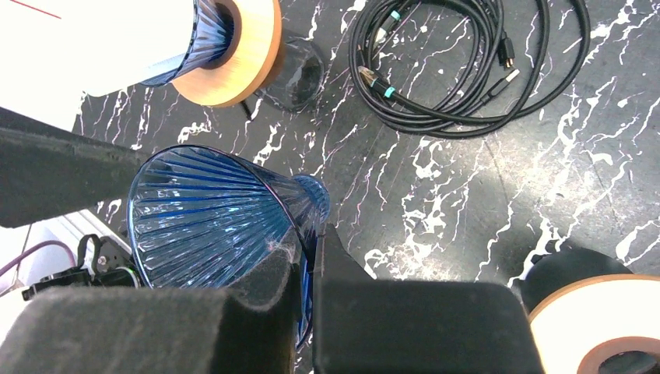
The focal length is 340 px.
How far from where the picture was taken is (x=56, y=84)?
57.6 centimetres

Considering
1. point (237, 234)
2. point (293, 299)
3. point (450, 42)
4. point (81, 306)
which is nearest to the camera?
point (81, 306)

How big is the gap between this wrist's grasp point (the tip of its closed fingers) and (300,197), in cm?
1.9

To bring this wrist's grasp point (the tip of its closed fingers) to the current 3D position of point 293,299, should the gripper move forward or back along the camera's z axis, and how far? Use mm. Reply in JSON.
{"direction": "back", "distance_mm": 71}

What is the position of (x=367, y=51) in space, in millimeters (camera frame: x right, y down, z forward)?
(39, -145, 352)

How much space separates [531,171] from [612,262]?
0.099 m

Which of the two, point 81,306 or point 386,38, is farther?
point 386,38

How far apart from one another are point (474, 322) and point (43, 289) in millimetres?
562

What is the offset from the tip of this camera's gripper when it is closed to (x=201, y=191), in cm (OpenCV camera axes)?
(-5.3, -1.7, 0.9)

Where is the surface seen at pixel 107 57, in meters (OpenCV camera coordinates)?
(-0.135, -0.080, 0.201)

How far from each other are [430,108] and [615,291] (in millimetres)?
211

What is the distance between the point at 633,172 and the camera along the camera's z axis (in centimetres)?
28.4

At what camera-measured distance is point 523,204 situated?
31.9 centimetres

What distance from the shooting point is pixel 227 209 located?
0.558 feet

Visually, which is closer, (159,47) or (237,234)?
(237,234)

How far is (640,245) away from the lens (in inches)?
11.20

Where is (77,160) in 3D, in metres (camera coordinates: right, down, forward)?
(-0.102, -0.012, 0.134)

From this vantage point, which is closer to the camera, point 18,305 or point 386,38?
point 386,38

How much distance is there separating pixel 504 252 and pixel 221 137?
1.212 feet

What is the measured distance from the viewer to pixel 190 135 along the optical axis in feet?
1.584

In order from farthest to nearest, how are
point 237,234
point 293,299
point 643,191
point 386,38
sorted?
point 386,38, point 643,191, point 237,234, point 293,299

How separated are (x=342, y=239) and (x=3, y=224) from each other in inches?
11.63

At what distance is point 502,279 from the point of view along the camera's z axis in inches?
12.92

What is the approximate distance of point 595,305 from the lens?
0.181 metres

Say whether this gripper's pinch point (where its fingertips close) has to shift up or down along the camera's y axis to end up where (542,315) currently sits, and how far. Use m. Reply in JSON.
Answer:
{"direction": "down", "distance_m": 0.054}

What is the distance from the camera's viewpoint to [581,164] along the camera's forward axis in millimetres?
298

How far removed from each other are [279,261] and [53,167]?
106 millimetres
